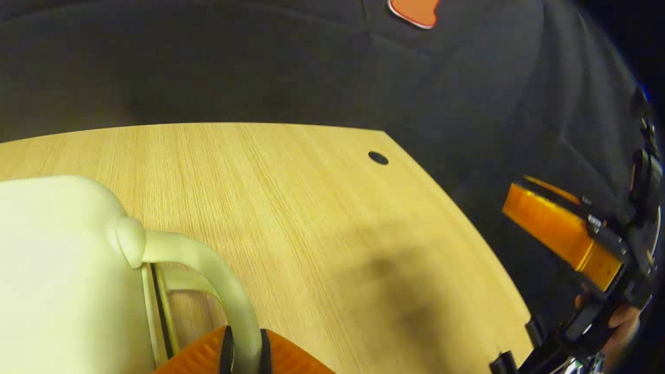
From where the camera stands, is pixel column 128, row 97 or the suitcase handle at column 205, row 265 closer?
The suitcase handle at column 205, row 265.
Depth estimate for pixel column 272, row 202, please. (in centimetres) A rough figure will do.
50 centimetres.
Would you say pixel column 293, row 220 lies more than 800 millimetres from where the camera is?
No.
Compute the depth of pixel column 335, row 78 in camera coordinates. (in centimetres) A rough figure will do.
62 centimetres.
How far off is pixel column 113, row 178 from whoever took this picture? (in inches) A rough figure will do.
16 inches.
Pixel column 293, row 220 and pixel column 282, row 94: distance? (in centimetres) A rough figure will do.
33 centimetres.
